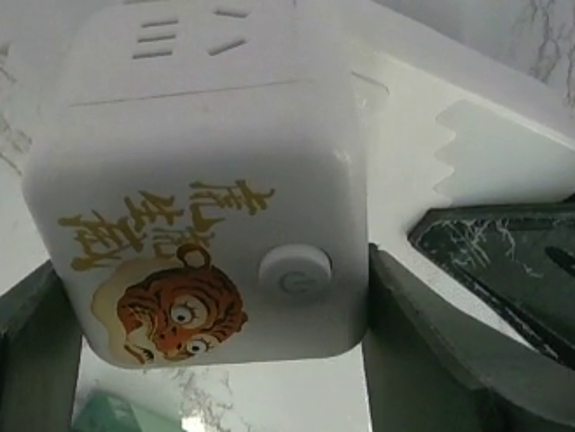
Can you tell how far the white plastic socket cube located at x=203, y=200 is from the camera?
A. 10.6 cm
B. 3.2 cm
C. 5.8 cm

A

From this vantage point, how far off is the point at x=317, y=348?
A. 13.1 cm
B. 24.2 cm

A

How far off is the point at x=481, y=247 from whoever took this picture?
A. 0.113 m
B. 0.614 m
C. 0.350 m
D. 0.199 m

D

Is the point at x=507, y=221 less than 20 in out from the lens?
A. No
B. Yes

B

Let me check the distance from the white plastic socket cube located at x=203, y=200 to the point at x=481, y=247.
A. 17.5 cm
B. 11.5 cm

B

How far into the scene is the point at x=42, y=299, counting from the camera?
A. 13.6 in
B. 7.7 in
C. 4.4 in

C

